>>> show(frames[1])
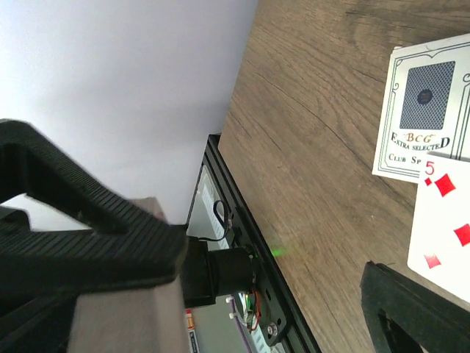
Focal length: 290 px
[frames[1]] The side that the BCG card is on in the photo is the right.
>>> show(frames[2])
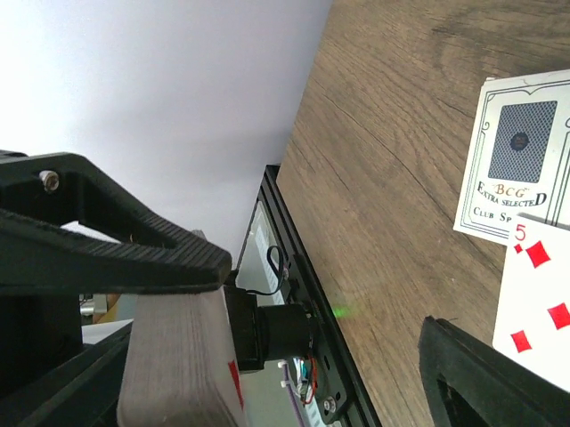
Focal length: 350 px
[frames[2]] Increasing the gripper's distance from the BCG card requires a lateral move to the left.
